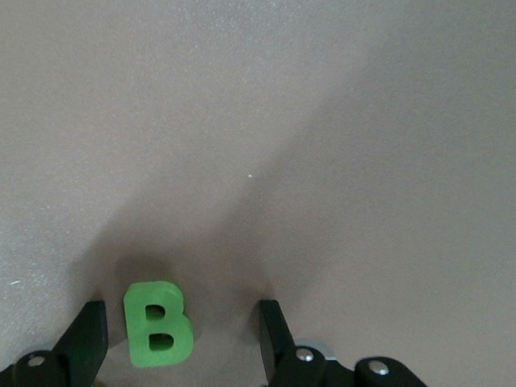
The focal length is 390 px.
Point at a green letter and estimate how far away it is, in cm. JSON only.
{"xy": [158, 324], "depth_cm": 14.8}
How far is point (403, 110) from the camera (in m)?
0.147
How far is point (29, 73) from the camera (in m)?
0.143
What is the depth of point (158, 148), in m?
0.147
